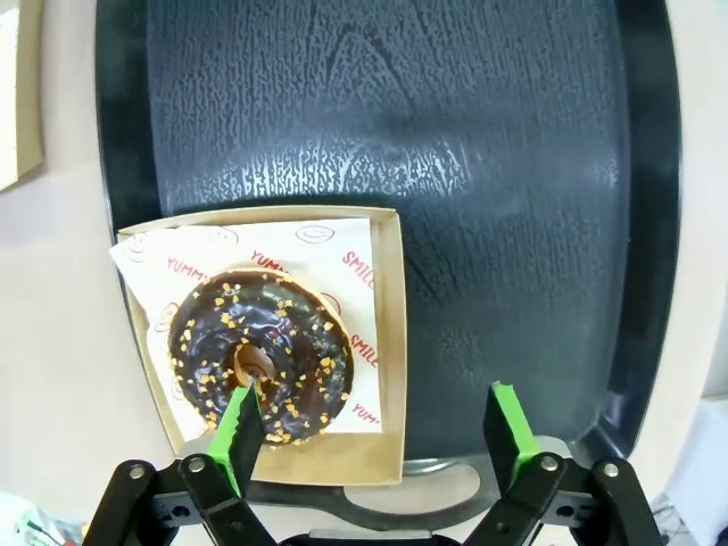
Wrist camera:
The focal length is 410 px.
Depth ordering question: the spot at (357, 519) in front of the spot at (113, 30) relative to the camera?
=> No.
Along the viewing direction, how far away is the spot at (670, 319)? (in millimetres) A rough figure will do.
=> About 212 mm.
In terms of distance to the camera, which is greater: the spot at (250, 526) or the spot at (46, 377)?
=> The spot at (46, 377).
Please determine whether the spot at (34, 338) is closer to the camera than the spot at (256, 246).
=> No.
